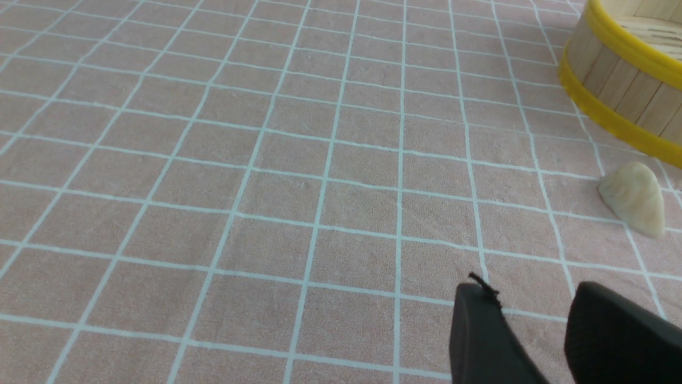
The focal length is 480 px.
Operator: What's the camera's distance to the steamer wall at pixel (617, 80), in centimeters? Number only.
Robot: 37.0
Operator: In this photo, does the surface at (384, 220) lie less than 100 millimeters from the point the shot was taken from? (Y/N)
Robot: N
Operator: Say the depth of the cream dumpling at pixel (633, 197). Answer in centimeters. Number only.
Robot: 31.9
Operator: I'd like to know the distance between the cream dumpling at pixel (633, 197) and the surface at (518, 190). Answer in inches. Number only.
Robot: 2.9
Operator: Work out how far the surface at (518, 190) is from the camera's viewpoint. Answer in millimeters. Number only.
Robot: 324
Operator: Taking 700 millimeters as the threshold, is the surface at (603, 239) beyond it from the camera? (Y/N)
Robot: N
